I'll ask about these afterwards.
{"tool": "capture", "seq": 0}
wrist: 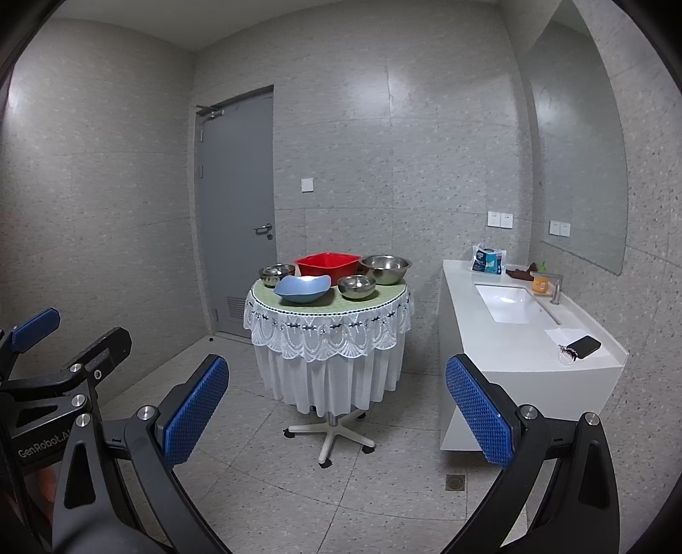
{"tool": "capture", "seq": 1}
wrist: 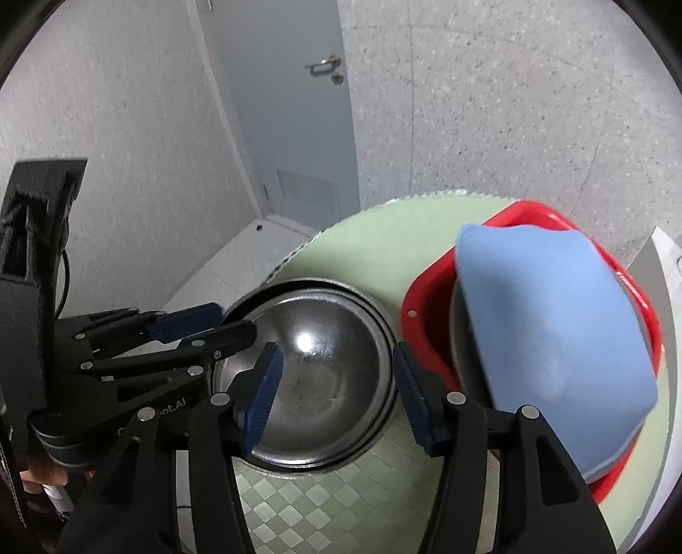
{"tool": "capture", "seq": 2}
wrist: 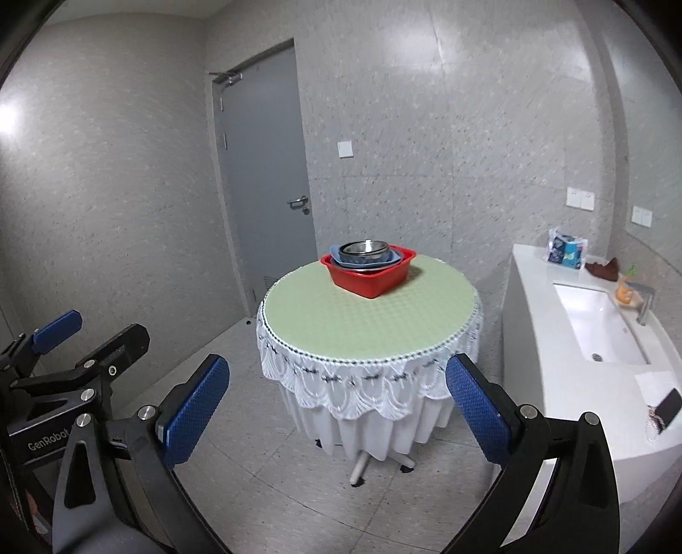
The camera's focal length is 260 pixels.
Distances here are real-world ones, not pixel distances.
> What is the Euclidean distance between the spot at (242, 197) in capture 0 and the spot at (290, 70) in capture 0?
3.6 ft
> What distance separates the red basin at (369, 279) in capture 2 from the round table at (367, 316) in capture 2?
0.3 ft
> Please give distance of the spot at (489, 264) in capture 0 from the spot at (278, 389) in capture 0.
4.1 ft
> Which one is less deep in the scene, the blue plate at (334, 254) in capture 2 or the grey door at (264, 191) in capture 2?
The blue plate
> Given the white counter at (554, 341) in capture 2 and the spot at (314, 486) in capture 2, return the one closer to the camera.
The white counter at (554, 341) in capture 2
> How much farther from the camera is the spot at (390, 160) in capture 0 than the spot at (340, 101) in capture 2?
0.9 ft
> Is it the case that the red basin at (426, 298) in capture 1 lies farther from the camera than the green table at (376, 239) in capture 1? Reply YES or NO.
NO
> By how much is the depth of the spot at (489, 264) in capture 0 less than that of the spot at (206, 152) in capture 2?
1.6 ft
